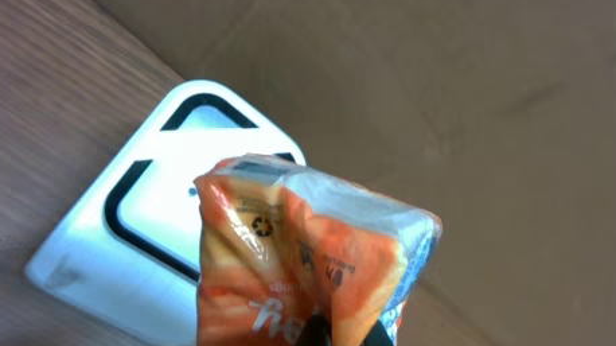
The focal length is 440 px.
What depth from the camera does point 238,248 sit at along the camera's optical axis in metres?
0.104

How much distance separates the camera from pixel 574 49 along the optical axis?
0.670 feet

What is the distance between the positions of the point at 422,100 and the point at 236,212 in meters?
0.192

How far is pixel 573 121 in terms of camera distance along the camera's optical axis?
22.9 centimetres

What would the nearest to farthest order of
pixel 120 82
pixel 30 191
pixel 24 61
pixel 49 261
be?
1. pixel 49 261
2. pixel 30 191
3. pixel 24 61
4. pixel 120 82

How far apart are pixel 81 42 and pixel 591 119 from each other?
31.4 centimetres

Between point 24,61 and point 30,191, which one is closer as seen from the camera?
point 30,191

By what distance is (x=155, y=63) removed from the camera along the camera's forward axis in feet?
1.059

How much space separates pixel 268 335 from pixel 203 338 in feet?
0.054

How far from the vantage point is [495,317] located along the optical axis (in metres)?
0.387

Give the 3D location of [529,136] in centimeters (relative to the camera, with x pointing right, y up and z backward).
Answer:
(13.2, 2.2, -24.9)

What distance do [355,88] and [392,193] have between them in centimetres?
9.4

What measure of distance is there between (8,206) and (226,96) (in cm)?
13.0

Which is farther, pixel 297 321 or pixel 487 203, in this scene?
pixel 487 203

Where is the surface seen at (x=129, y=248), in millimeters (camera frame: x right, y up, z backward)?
(-81, -35, -209)

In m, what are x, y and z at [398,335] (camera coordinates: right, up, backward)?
(0.077, -0.137, -0.359)

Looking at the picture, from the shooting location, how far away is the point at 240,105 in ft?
0.771

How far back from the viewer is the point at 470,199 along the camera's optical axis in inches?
11.96

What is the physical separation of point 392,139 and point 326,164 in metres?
0.066

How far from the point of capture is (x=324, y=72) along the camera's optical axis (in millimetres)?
283

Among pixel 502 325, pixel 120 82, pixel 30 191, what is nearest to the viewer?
pixel 30 191

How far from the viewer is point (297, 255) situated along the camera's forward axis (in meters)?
0.097

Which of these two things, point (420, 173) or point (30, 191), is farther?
point (420, 173)
